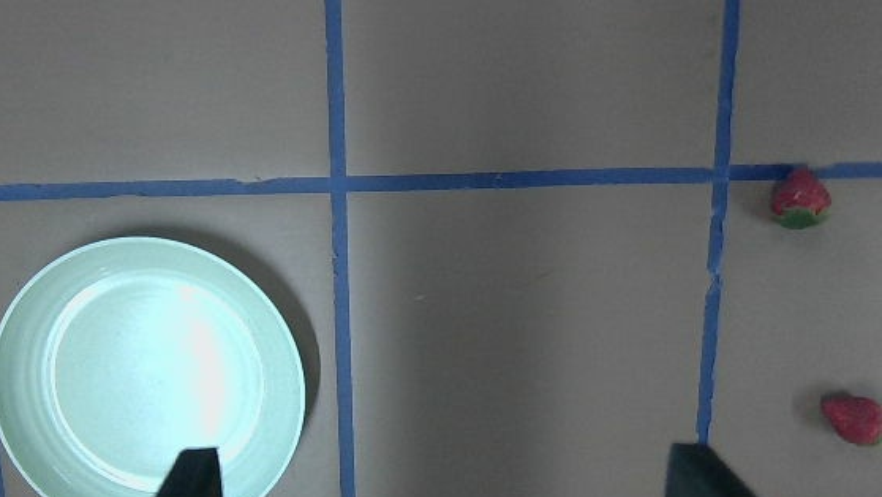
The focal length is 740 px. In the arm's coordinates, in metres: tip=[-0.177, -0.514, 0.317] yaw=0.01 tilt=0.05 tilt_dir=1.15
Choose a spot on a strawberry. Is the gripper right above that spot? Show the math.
Strawberry: pixel (855, 417)
Going straight down, the gripper lands at: (409, 268)
Error right in the picture ≈ 0.282 m
Error up in the picture ≈ -0.098 m
Picture right, in the arm's axes = (cos(yaw), sin(yaw)) = (cos(0.01), sin(0.01)) = (1.000, 0.010)
Picture up, in the arm's axes = (-sin(yaw), cos(yaw)) = (-0.010, 1.000)
Move = error right × picture right + error up × picture up = 0.282 × (1.000, 0.010) + (-0.098) × (-0.010, 1.000) = (0.283, -0.095) m
Goal = tip + move = (-0.177, -0.514) + (0.283, -0.095) = (0.106, -0.609) m
Length of the move = √(0.283² + (-0.095)²) = 0.299 m
Lined up (within 0.02 m)? 0.299 ≥ 0.02, so no
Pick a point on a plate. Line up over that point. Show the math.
Plate: pixel (139, 350)
Going straight down, the gripper lands at: (409, 268)
Error right in the picture ≈ -0.174 m
Error up in the picture ≈ -0.049 m
Picture right, in the arm's axes = (cos(yaw), sin(yaw)) = (cos(0.01), sin(0.01)) = (1.000, 0.010)
Picture up, in the arm's axes = (-sin(yaw), cos(yaw)) = (-0.010, 1.000)
Move = error right × picture right + error up × picture up = -0.174 × (1.000, 0.010) + (-0.049) × (-0.010, 1.000) = (-0.174, -0.051) m
Goal = tip + move = (-0.177, -0.514) + (-0.174, -0.051) = (-0.351, -0.565) m
Length of the move = √((-0.174)² + (-0.051)²) = 0.181 m
Lined up before the move (within 0.02 m)? 0.181 ≥ 0.02, so no
